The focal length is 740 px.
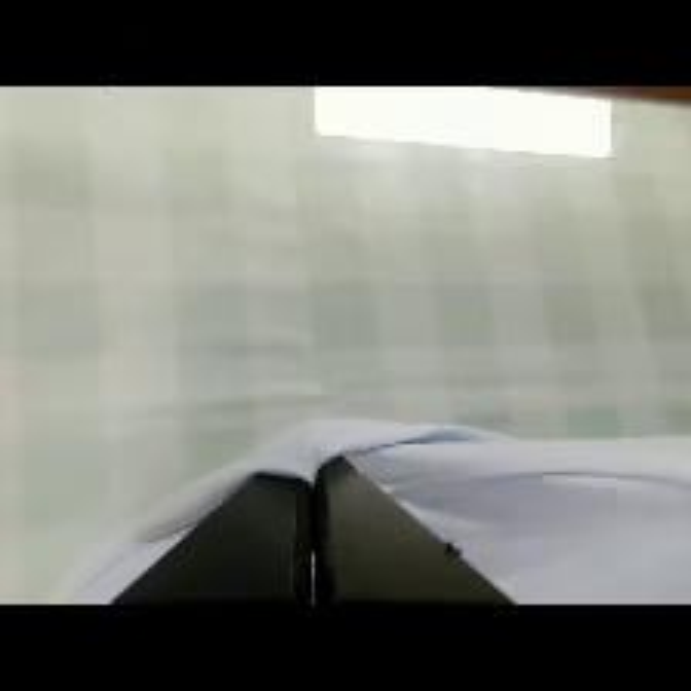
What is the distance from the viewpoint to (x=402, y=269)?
0.435 metres

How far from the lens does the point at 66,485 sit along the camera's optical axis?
1.145 ft

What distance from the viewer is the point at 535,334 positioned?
453 millimetres

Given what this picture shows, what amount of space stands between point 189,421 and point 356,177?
177 mm

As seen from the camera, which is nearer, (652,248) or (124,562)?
(124,562)

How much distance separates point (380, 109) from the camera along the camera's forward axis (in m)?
0.458

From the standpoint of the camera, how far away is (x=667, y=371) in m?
0.477

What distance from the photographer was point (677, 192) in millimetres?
516

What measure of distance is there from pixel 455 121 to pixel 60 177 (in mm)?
244

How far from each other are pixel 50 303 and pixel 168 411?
7.9 cm

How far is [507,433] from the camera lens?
0.431 m

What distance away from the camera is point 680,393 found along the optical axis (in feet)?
1.563

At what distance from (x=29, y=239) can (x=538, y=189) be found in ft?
1.019

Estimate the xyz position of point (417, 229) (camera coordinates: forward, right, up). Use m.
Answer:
(0.445, 0.058, 0.077)

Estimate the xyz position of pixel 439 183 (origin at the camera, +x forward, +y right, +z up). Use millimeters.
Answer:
(457, 73, 108)

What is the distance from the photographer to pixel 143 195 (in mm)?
397

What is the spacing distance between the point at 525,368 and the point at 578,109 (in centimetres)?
19.4

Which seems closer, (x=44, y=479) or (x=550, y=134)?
(x=44, y=479)

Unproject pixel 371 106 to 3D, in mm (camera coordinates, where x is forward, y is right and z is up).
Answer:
(456, 31, 155)

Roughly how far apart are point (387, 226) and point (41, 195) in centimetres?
19.2

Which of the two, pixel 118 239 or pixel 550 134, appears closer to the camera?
pixel 118 239
